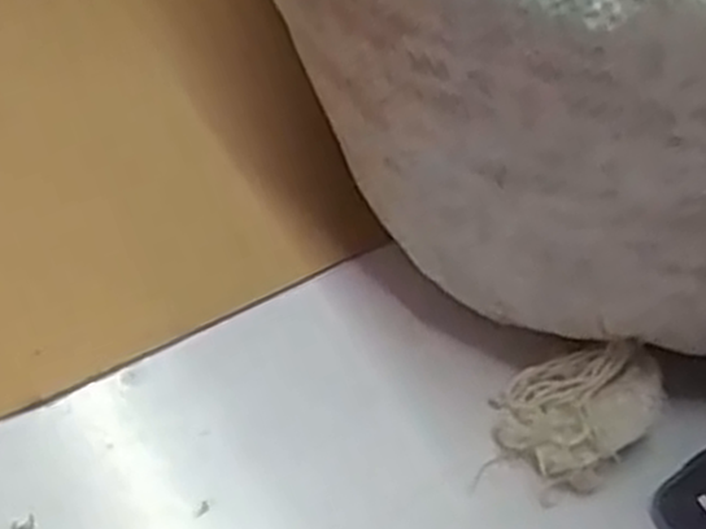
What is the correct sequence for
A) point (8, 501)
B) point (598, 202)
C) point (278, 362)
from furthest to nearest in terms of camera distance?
point (278, 362) → point (8, 501) → point (598, 202)

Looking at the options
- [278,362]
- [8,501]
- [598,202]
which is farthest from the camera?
[278,362]

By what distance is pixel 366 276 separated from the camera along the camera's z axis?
0.323 m

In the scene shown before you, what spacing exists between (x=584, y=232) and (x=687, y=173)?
30mm

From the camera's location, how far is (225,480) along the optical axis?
0.287 meters

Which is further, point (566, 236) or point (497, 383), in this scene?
point (497, 383)

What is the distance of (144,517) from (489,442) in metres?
0.100

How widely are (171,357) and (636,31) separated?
16.8 centimetres

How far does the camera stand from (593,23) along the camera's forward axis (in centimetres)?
19.8

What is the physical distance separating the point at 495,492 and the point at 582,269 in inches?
2.94

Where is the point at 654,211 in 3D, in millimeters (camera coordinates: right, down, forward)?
(69, -12, 236)

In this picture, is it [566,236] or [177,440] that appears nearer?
[566,236]

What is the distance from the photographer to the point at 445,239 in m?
0.270

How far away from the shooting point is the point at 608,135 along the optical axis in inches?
8.63

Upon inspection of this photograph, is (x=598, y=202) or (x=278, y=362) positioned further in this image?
(x=278, y=362)

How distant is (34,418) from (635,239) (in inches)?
6.71

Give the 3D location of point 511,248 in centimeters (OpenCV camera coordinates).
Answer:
(4.0, -0.4, 25.9)

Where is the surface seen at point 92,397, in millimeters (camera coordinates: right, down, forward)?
(-75, 38, 294)

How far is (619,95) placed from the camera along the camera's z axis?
21.0cm

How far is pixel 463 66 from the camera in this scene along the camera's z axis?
221 mm

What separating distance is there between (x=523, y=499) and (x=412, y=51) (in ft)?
0.445

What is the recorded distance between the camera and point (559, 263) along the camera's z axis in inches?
10.18

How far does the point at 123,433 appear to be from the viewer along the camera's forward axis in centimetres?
29.1
